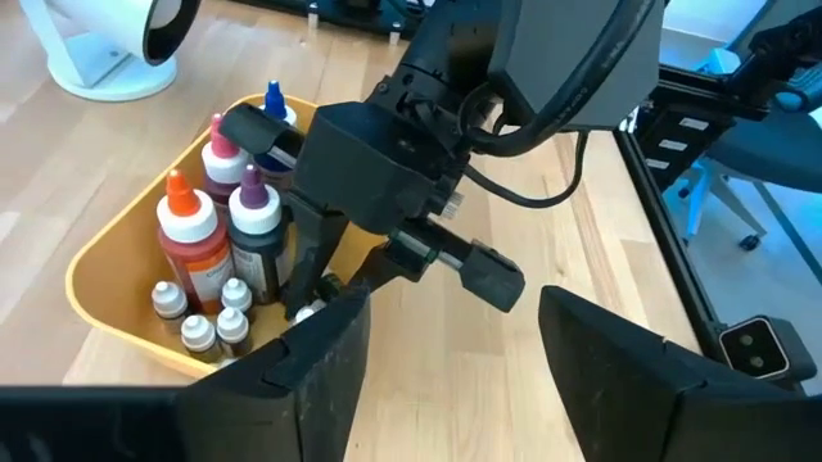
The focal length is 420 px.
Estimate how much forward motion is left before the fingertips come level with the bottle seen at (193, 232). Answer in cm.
Approximately 10.7cm.
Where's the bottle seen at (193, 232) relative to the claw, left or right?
My answer: left.
